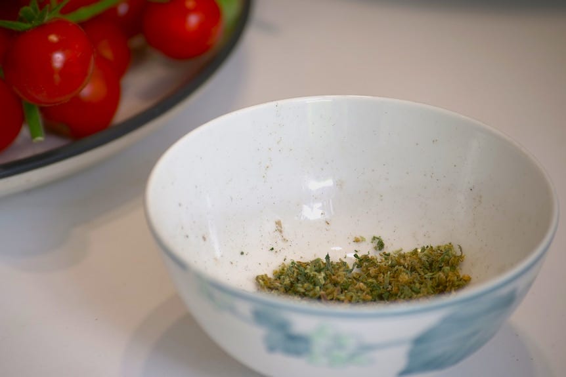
[request] How far is the bowl rim at (360, 307) located from the dried green herb at (371, 276)?
[reply] 5.4 cm.
[request] How far is the tomato stem at (33, 121) located from the red cherry tomato at (87, 104)?
[reply] 2.0 cm.
[request] How far is the spot at pixel (156, 147) located from the spot at pixel (63, 59)?
[reply] 6.9 cm.
[request] How far is the spot at pixel (337, 282) located from the spot at pixel (31, 94)?
[reply] 12.3 cm.
